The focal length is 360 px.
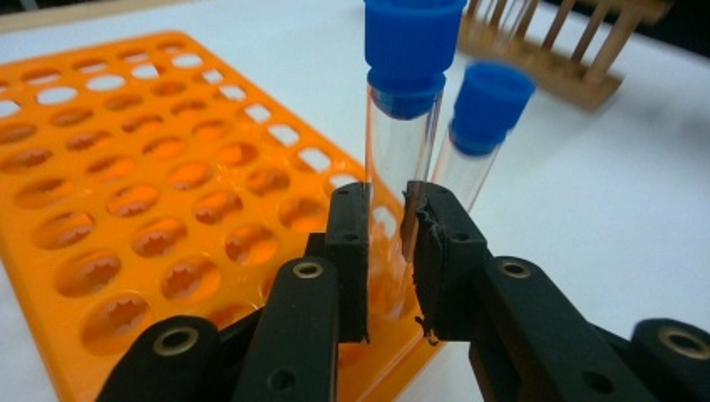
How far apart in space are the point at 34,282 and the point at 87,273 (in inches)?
0.53

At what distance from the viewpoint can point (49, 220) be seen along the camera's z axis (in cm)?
12.6

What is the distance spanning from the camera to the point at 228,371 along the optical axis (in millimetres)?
62

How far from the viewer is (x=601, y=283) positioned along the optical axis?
191 mm

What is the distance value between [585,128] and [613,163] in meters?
0.044

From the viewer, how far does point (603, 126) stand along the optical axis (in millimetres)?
301

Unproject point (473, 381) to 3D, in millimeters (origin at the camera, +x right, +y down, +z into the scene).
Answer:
(49, 74, 150)

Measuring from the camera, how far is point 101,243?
121 mm

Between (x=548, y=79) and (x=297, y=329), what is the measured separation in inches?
13.65

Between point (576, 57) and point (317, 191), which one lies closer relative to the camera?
point (317, 191)

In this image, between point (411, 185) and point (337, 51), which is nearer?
point (411, 185)

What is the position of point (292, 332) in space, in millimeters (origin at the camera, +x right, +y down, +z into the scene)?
(-10, 20, 55)

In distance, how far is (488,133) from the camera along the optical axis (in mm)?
80

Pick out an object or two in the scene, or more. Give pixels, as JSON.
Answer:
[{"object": "clear test tube", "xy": [401, 168]}]

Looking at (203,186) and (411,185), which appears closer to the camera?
(411,185)

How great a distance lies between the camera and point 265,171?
6.08 inches

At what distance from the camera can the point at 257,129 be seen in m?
0.173

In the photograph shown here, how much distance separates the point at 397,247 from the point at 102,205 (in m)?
0.113
